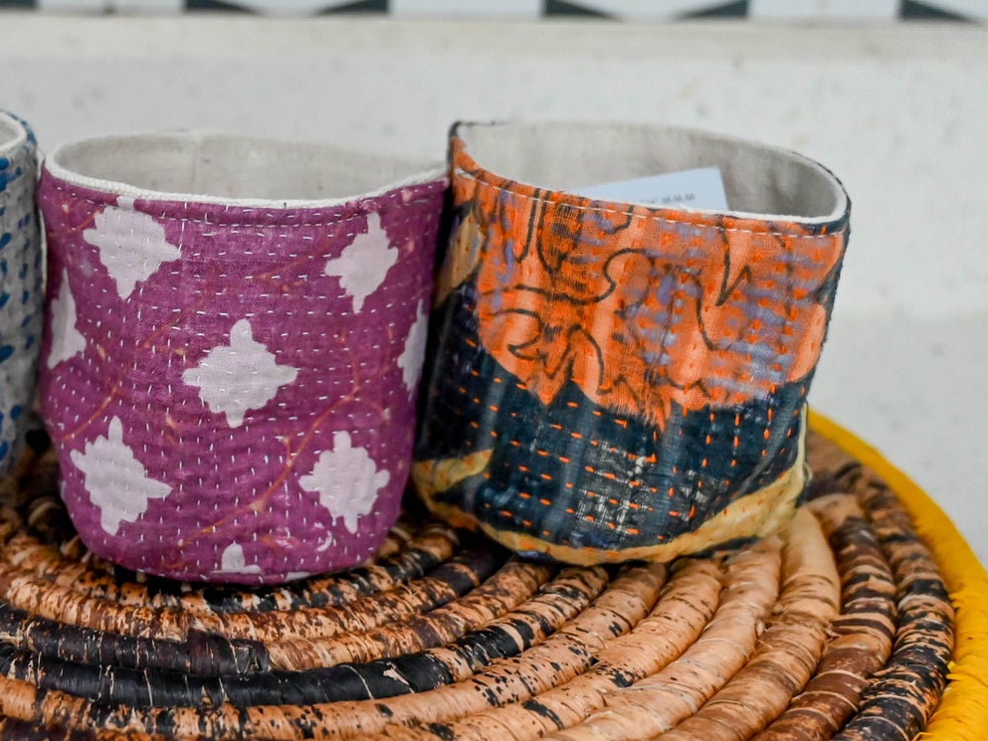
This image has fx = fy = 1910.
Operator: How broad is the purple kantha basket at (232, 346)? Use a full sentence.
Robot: Width-wise, the purple kantha basket at (232, 346) comes in at 10 cm.
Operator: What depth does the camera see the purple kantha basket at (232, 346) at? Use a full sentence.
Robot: The camera is separated from the purple kantha basket at (232, 346) by 43 cm.
